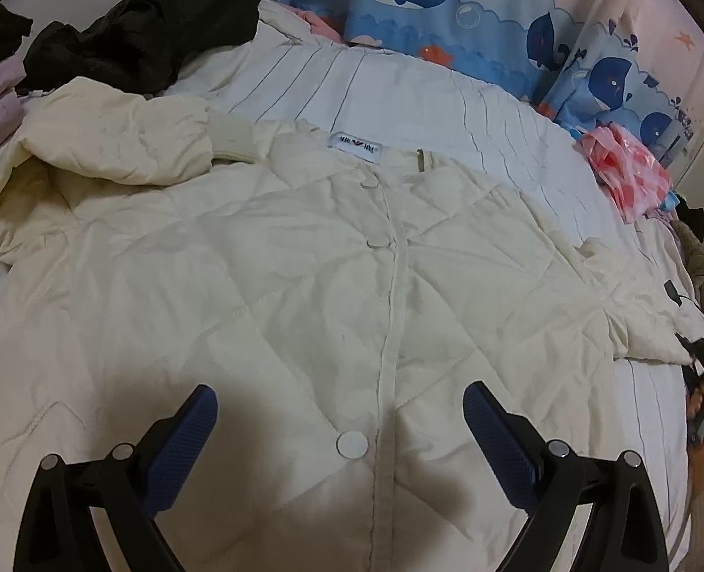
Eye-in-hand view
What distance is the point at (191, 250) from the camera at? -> 16.2 cm.
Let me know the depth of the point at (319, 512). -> 10.4 cm.
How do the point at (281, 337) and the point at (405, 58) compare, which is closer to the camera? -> The point at (281, 337).
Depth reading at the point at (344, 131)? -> 38.0 cm.
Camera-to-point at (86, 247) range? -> 14.8 cm.
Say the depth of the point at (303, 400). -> 13.3 cm.
